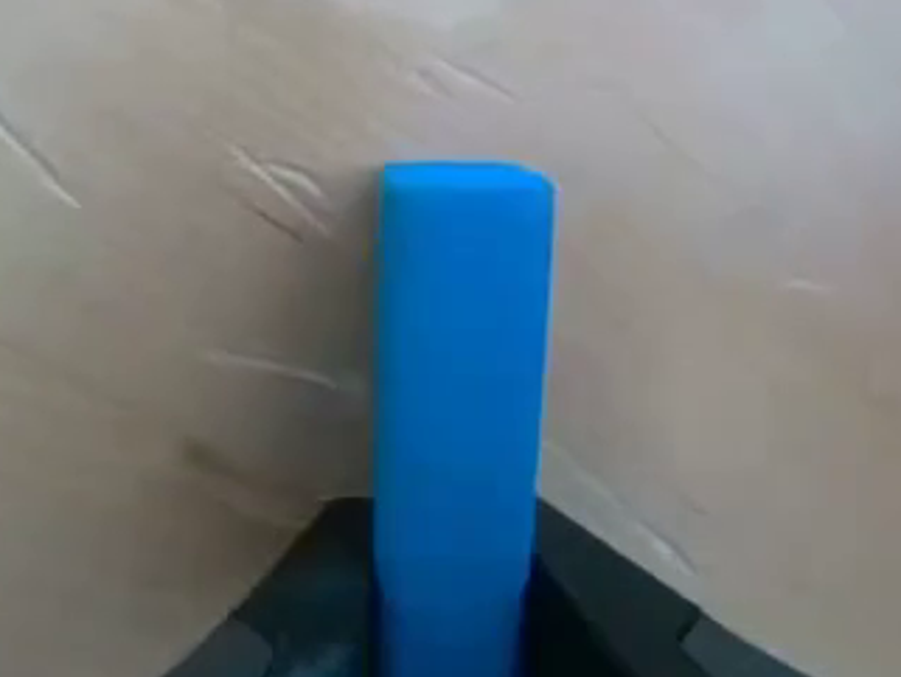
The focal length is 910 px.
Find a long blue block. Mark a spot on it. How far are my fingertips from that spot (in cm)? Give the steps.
Where the fingertips would meet: at (453, 540), depth ≈ 10.9 cm
Long blue block: at (464, 212), depth ≈ 7.4 cm
Ahead = object depth - fingertip depth = 7.4 - 10.9 = -3.5 cm
Right of the fingertips ≈ -0.2 cm
Down from the fingertips ≈ -3.3 cm
Distance = sqrt(ahead^2 + right^2 + down^2) = sqrt((-3.5)^2 + (-0.2)^2 + (-3.3)^2) = 4.8 cm
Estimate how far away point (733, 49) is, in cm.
9.1
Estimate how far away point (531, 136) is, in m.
0.091
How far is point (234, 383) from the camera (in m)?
0.094
